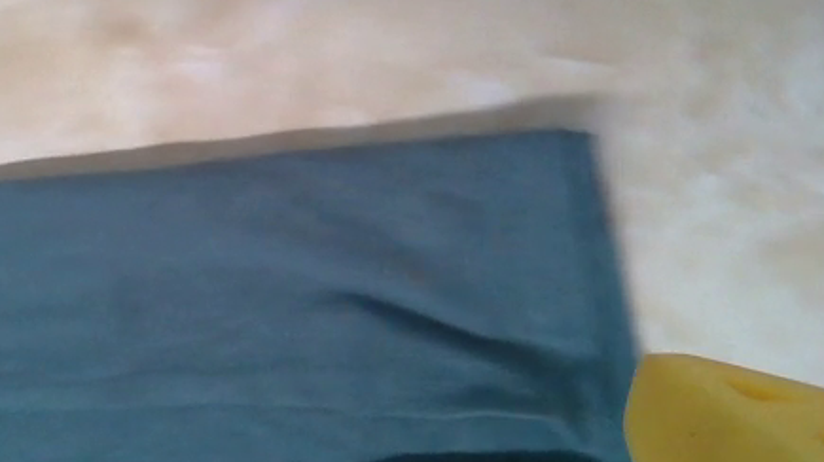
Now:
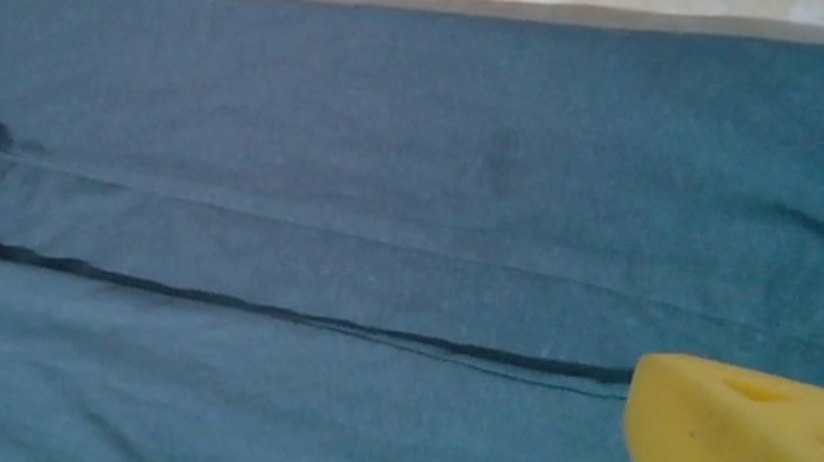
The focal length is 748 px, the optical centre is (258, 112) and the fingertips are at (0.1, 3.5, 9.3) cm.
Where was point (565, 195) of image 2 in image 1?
[184, 325]
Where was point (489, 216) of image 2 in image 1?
[127, 362]
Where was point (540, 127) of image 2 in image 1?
[152, 267]
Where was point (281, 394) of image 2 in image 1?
out of view
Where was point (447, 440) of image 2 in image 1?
out of view
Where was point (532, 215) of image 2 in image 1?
[161, 351]
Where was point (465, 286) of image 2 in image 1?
[122, 436]
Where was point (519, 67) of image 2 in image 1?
[124, 217]
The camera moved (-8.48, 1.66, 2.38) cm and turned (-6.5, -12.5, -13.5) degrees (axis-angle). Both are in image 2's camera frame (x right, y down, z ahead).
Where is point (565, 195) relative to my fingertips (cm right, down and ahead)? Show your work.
Same point in image 1: (184, 325)
Lens distortion: small
Without the rotation = (184, 325) rotated by (6.5, 12.5, 13.5) degrees = (310, 232)
Shift in x = 310 − 565 = -255 px
Pixels from centre = 310 − 258 = 52 px
Depth = (focal length × move right − pixels from centre × move ahead) ÷ shift = (748 × (-8.48) − 52 × 2.38) ÷ (-255) = (-6343.04 − 123.76) ÷ (-255) = -6466.8 ÷ (-255) = 25.4 cm
Right of the camera = (x − centre x) × depth ÷ focal length = (565 − 258) × 25.4 ÷ 748 = 10.4 cm
Down from the camera = (y − centre y) × depth ÷ focal length = (195 − 112) × 25.4 ÷ 748 = 2.8 cm
From the fingertips = (right, down, depth) − fingertips = (10.4, 2.8, 25.4) − (0.1, 3.5, 9.3) = (10.3, -0.7, 16.1) cm
Between the fingers? no
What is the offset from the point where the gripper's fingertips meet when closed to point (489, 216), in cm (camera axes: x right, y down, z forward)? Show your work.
Same point in image 1: (127, 362)
Lens distortion: small
Without the rotation = (127, 362) rotated by (6.5, 12.5, 13.5) degrees = (249, 250)
Shift in x = 249 − 489 = -240 px
Pixels from centre = 249 − 258 = -9 px
Depth = (focal length × move right − pixels from centre × move ahead) ÷ shift = (748 × (-8.48) − (-9) × 2.38) ÷ (-240) = (-6343.04 − (-21.42)) ÷ (-240) = -6321.62 ÷ (-240) = 26.3 cm
Right of the camera = (x − centre x) × depth ÷ focal length = (489 − 258) × 26.3 ÷ 748 = 8.1 cm
Down from the camera = (y − centre y) × depth ÷ focal length = (216 − 112) × 26.3 ÷ 748 = 3.7 cm
From the fingertips = (right, down, depth) − fingertips = (8.1, 3.7, 26.3) − (0.1, 3.5, 9.3) = (8.0, 0.2, 17.0) cm
Between the fingers? no
